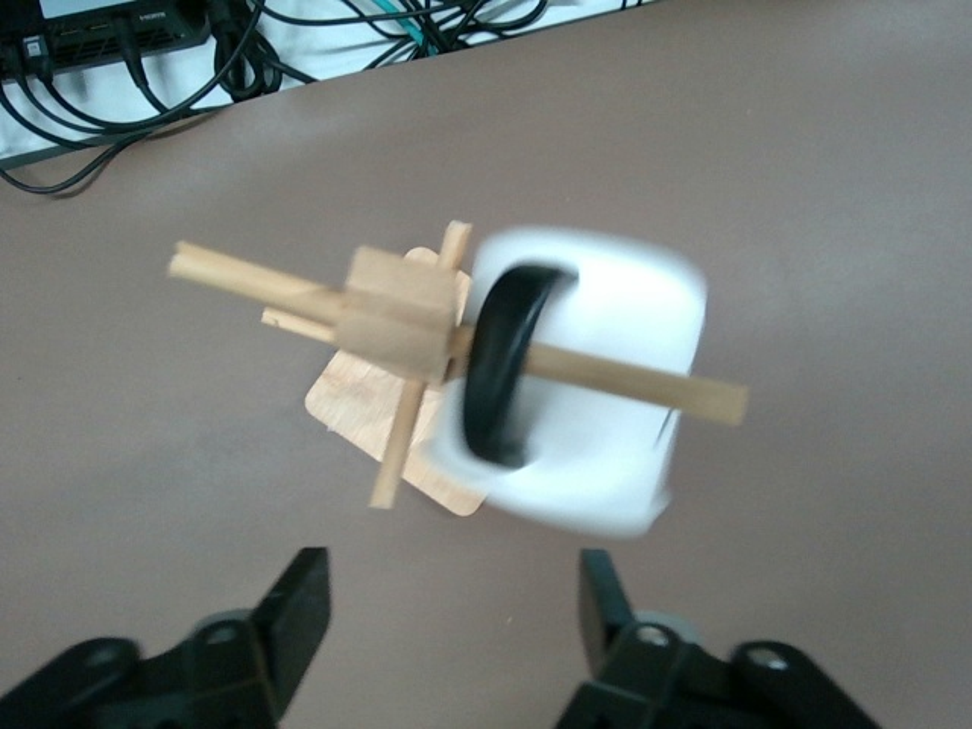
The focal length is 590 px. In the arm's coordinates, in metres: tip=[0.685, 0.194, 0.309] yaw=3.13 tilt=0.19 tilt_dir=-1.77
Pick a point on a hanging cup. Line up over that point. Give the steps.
Hanging cup: at (593, 448)
Spot straight below the gripper: (465, 488)
Gap right in the picture ≈ 0.045 m
Gap up in the picture ≈ 0.039 m
Picture right, in the arm's axes = (cos(yaw), sin(yaw)) = (cos(3.13), sin(3.13)) = (-1.000, 0.012)
Picture up, in the arm's axes = (-sin(yaw), cos(yaw)) = (-0.012, -1.000)
Move = gap right * picture right + gap up * picture up = 0.045 * (-1.000, 0.012) + 0.039 * (-0.012, -1.000) = (-0.045, -0.038) m
Target = tip + move = (0.685, 0.194) + (-0.045, -0.038) = (0.640, 0.156) m
Length of the move = sqrt((-0.045)^2 + (-0.038)^2) = 0.059 m
Lined up before moving (within 0.02 m)? 0.059 >= 0.02, so no
